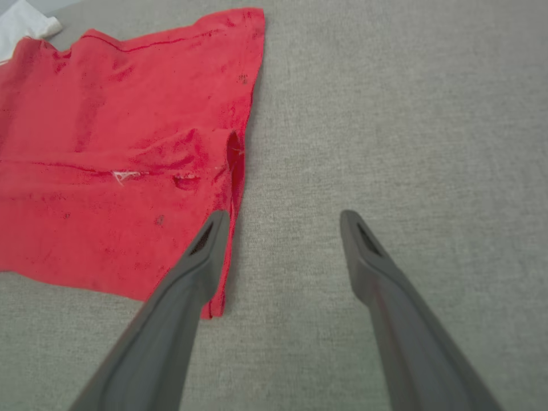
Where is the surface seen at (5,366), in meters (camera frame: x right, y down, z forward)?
(-0.171, 0.103, 0.170)

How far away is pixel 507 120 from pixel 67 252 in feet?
0.94

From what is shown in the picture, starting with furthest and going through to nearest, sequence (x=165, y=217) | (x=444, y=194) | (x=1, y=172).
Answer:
(x=1, y=172) → (x=165, y=217) → (x=444, y=194)

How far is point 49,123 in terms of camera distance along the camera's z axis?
23.4 centimetres

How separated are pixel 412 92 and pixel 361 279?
147 mm

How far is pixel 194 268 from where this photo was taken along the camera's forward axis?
79mm

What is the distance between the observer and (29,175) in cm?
20.3

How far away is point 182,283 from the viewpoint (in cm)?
7.4

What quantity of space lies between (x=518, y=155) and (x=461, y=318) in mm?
97

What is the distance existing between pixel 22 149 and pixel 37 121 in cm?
2.9

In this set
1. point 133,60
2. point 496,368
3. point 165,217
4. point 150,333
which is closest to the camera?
point 150,333

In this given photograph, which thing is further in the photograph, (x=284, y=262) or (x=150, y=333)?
(x=284, y=262)

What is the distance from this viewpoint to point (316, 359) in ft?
0.45

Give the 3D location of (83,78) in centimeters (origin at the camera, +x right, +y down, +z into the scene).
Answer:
(-16.4, -10.9, 23.3)

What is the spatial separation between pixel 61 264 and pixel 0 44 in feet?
1.07

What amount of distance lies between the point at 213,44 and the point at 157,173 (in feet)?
0.42

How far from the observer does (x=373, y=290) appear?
0.08m

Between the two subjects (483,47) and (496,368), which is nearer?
(496,368)

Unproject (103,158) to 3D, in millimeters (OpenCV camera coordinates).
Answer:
(-117, -32, 189)

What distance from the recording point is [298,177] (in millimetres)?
167

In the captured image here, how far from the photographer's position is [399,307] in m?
0.07

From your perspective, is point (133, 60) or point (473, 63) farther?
point (133, 60)

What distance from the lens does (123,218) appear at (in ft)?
0.59
